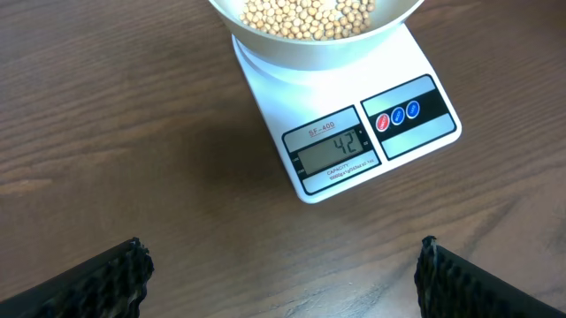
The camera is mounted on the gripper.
Out of the grey display near <340, 147> and the spot at <169, 45>, which is closer in? the grey display near <340, 147>
how far apart the grey display near <340, 147> and the spot at <127, 172>
Give it in centimeters. 18.8 cm
How far would I have to move to get from the spot at <258, 202> to the spot at <313, 258> in a straight line in centimeters? 6.4 cm
